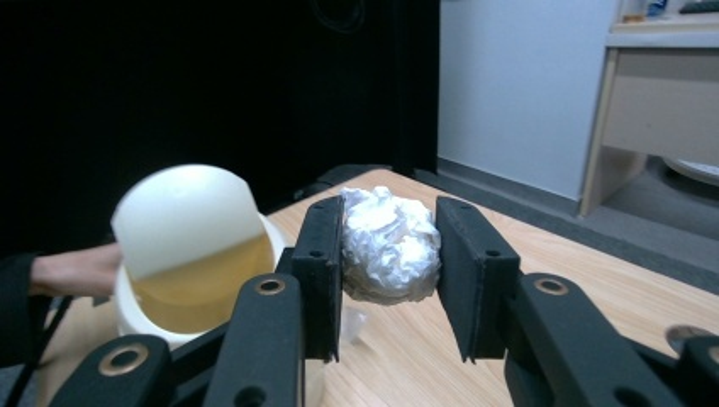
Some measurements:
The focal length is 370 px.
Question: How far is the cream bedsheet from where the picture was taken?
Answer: I can't find the cream bedsheet in this picture.

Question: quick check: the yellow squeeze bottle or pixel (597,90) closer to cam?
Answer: I can't spot any yellow squeeze bottle.

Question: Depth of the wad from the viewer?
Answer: Approx. 0.092m

